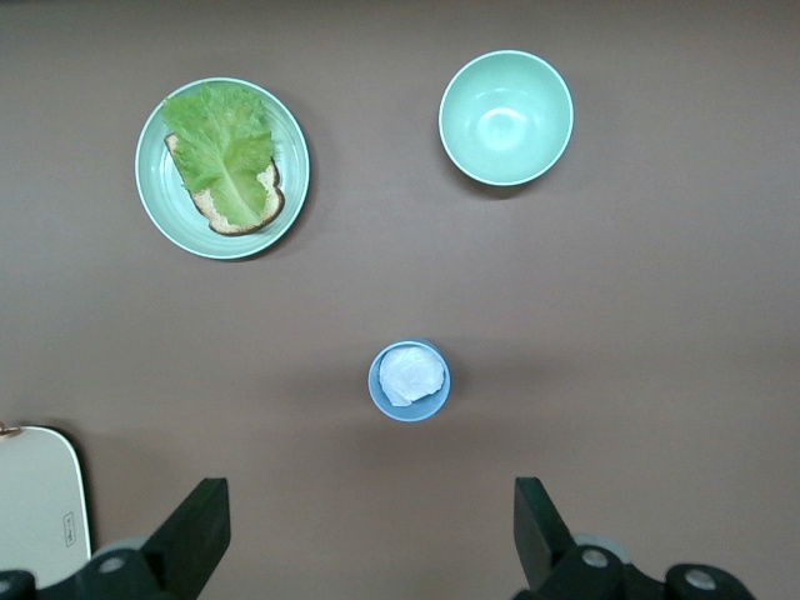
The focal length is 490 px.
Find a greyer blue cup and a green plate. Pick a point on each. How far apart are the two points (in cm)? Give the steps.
Greyer blue cup: at (426, 406), depth ≈ 50.2 cm
Green plate: at (168, 203), depth ≈ 55.9 cm
Gap across the image ≈ 37.2 cm
Depth gap = 55.9 - 50.2 = 5.7 cm
Distance = √(gap across the image² + depth gap²) = √(37.2² + 5.7²) = 37.6 cm
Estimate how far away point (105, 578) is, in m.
0.099
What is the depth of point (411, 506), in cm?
58.3
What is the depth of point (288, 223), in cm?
54.2
